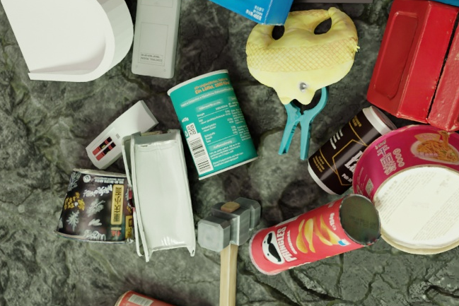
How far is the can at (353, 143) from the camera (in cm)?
93.2
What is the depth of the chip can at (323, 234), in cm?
90.6
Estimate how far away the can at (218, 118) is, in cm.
100.0
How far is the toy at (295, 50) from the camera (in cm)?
94.7
